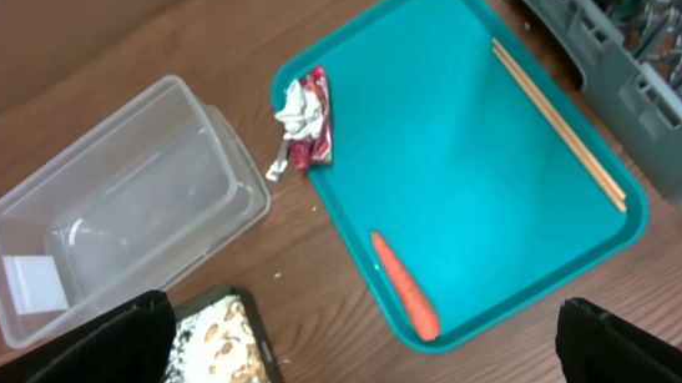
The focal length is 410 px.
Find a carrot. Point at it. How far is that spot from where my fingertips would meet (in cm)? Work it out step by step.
Where the fingertips would meet: at (362, 314), depth ~ 9.5 cm
Carrot: at (422, 313), depth ~ 42.2 cm
Forward = object depth - fingertip depth = 42.2 - 9.5 = 32.7 cm
Right of the fingertips ~ 5.8 cm
Down from the fingertips ~ 11.5 cm
Straight-line distance = sqrt(forward**2 + right**2 + down**2) = sqrt(32.7**2 + 5.8**2 + 11.5**2) = 35.1 cm
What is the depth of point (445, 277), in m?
0.452
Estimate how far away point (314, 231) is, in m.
0.503
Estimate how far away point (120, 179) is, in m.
0.573
